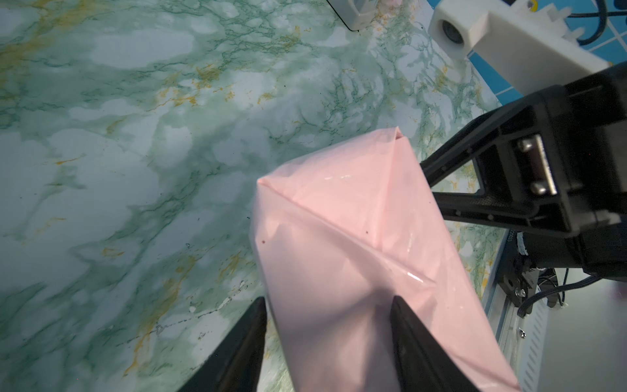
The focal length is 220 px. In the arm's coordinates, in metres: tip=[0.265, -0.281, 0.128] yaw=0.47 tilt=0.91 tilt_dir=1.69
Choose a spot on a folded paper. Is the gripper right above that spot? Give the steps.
Folded paper: at (339, 244)
Spot straight below the gripper: (324, 309)
Error right in the picture ≈ 0.001 m
Error up in the picture ≈ 0.023 m
Picture right, in the arm's axes = (cos(yaw), sin(yaw)) = (cos(0.47), sin(0.47)) = (0.892, 0.453)
Picture up, in the arm's axes = (-sin(yaw), cos(yaw)) = (-0.453, 0.892)
Move = error right × picture right + error up × picture up = 0.001 × (0.892, 0.453) + 0.023 × (-0.453, 0.892) = (-0.010, 0.021) m
Target = tip + move = (0.265, -0.281) + (-0.010, 0.021) = (0.255, -0.260) m
Distance to move = √((-0.010)² + 0.021²) = 0.023 m
Lined up (within 0.02 m)? 0.023 ≥ 0.02, so no
